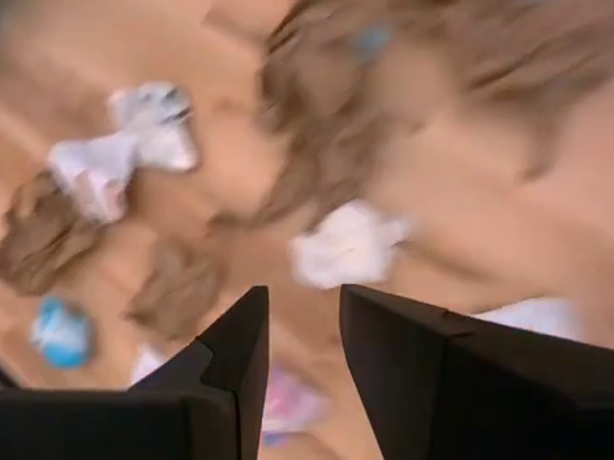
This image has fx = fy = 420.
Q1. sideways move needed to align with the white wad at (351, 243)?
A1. Right by 49 mm.

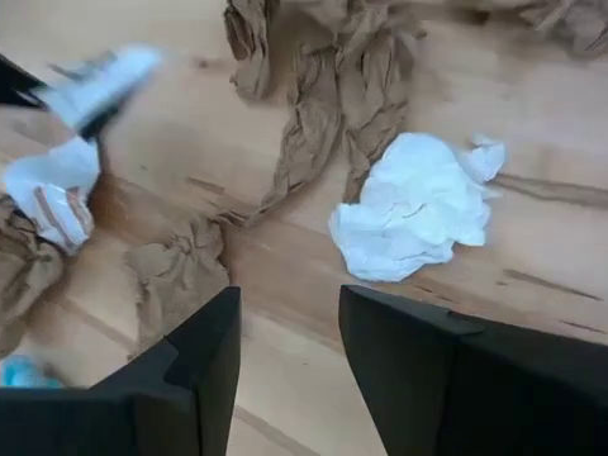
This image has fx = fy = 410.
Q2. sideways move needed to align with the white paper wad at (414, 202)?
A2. Right by 60 mm.

